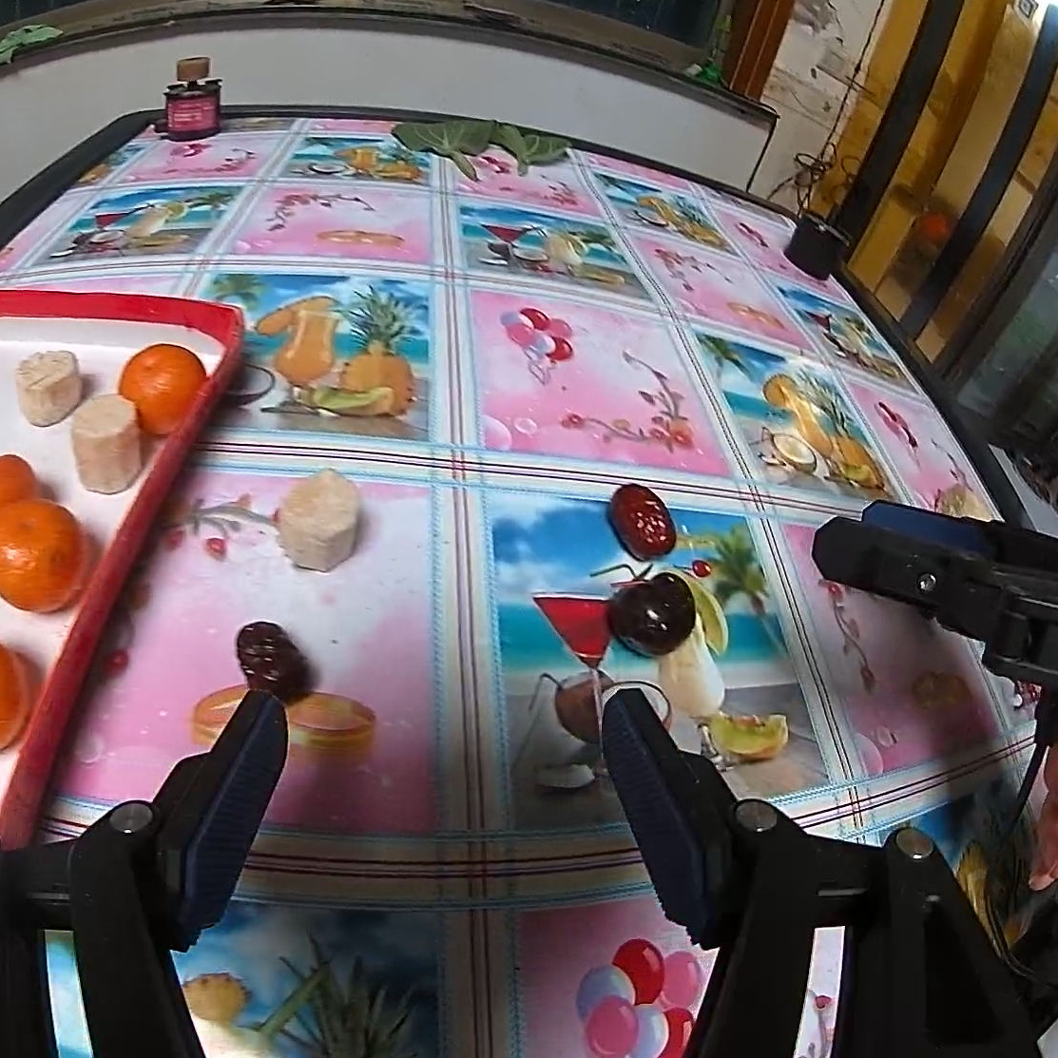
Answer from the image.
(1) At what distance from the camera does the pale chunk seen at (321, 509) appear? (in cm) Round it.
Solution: It's 18 cm away.
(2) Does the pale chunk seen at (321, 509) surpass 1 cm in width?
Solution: yes
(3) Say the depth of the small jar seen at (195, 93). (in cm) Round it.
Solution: Roughly 41 cm.
